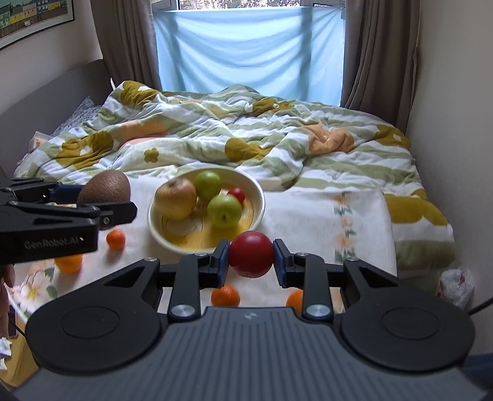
* **the big yellowish-red apple breadth:** 7.4 cm
* **more distant of the pale blue sheet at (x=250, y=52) / the big yellowish-red apple:** The pale blue sheet
